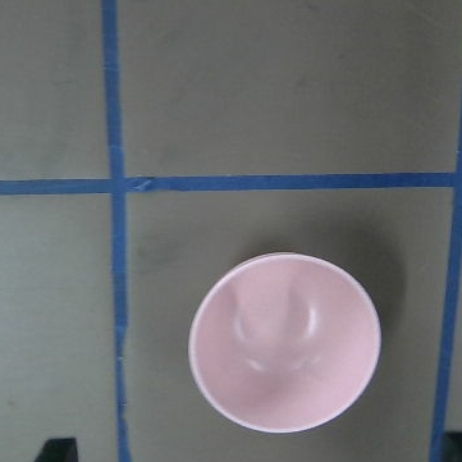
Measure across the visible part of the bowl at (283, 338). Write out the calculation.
Physical size: about 12.0 cm
Opposite edges: (190, 342), (379, 342)
Size in pixels = 379 - 190 = 189 px
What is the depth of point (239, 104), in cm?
39.4
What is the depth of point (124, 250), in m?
0.415
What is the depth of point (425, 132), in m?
0.402
